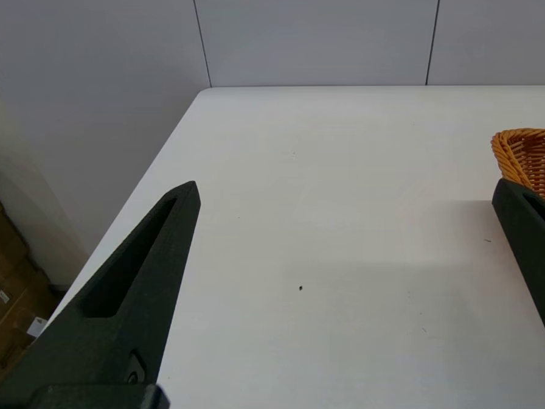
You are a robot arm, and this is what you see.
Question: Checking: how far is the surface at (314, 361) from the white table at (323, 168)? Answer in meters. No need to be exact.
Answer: The surface at (314, 361) and the white table at (323, 168) are 0.27 m apart.

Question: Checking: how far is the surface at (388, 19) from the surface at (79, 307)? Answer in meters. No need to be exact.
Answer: The surface at (388, 19) and the surface at (79, 307) are 0.67 m apart.

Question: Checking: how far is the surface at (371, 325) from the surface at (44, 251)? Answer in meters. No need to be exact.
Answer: The surface at (371, 325) and the surface at (44, 251) are 1.13 m apart.

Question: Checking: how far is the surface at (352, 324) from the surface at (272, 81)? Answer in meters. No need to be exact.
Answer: The surface at (352, 324) and the surface at (272, 81) are 0.52 m apart.

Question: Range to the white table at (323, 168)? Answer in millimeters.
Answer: The white table at (323, 168) appears at a camera distance of 510 mm.

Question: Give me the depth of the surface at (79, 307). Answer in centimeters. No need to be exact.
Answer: The distance from the camera to the surface at (79, 307) is 8 cm.

